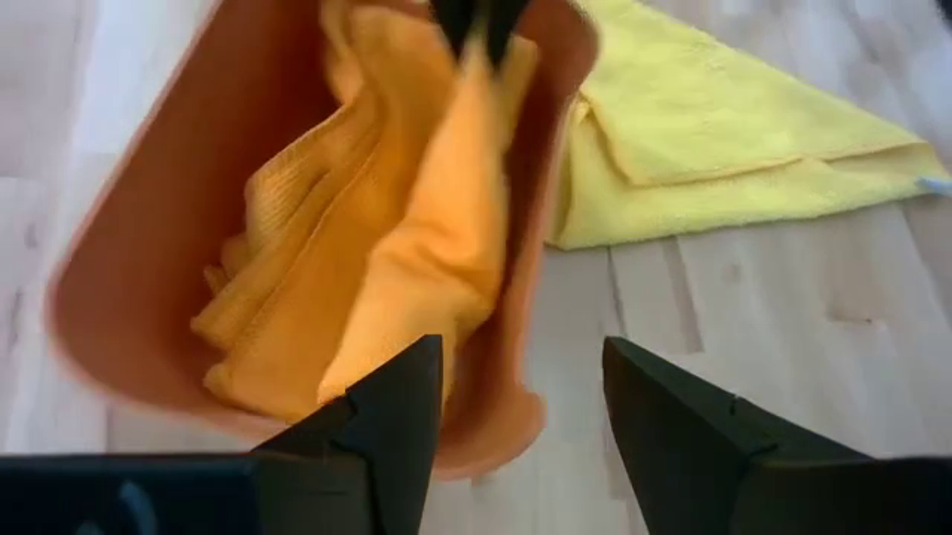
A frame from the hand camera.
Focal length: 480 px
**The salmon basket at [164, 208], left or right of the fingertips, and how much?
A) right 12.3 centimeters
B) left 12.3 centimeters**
B)

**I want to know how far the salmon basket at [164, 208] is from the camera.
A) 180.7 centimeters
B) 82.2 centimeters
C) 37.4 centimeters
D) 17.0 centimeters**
D)

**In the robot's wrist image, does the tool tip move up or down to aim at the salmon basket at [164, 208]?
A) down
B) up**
B)

